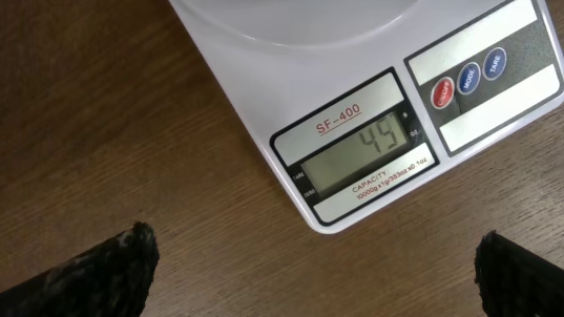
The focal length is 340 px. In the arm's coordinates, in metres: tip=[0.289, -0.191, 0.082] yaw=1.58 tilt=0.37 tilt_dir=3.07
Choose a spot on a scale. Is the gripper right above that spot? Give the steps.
Scale: at (364, 153)
Spot straight below the gripper: (316, 184)
Gap right in the image ≈ 0.024 m
Gap up in the image ≈ 0.016 m
Image right, in the arm's axes = (cos(yaw), sin(yaw)) = (cos(1.58), sin(1.58)) = (-0.009, 1.000)
Image up, in the arm's axes = (-sin(yaw), cos(yaw)) = (-1.000, -0.009)
Move = gap right · image right + gap up · image up = 0.024 · (-0.009, 1.000) + 0.016 · (-1.000, -0.009) = (-0.016, 0.024) m
New position = tip + move = (0.289, -0.191) + (-0.016, 0.024) = (0.273, -0.167) m
Length of the move = √((-0.016)² + 0.024²) = 0.029 m
Lined up (within 0.02 m)? 0.029 ≥ 0.02, so no
